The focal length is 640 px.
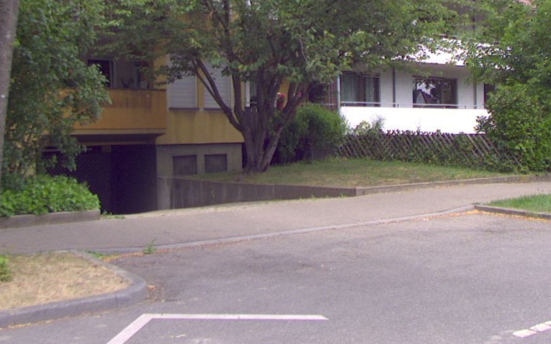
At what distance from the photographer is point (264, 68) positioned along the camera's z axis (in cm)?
1409

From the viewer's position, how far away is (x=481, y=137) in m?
17.5

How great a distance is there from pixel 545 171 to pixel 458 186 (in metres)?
4.04

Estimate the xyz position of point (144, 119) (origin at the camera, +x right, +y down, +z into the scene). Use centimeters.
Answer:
(-345, -133, 1679)

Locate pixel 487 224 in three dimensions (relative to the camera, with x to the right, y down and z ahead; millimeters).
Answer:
(3264, 770, 9930)

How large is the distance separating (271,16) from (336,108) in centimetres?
757

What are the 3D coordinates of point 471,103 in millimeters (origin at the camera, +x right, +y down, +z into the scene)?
(9013, -3020, 29236)

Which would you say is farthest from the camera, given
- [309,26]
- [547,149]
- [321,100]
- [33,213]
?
[321,100]

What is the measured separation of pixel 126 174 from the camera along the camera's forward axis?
19.5m

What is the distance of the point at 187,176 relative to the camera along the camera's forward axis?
17.0 meters

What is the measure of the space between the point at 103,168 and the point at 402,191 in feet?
36.8

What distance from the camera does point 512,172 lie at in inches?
641

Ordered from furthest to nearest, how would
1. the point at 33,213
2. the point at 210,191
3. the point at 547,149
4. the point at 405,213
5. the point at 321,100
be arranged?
the point at 321,100 > the point at 547,149 > the point at 210,191 > the point at 405,213 > the point at 33,213

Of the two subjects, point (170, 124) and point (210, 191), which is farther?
point (170, 124)

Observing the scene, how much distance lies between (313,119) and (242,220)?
10.2 meters

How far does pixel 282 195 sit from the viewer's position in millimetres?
14049

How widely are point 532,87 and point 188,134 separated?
957 cm

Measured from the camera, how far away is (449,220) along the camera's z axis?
34.4 ft

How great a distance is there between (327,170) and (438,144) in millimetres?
4534

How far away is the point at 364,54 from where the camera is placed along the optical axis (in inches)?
475

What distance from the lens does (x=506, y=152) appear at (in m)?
16.9

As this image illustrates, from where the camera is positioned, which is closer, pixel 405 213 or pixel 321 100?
pixel 405 213

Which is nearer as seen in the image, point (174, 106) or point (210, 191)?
point (210, 191)
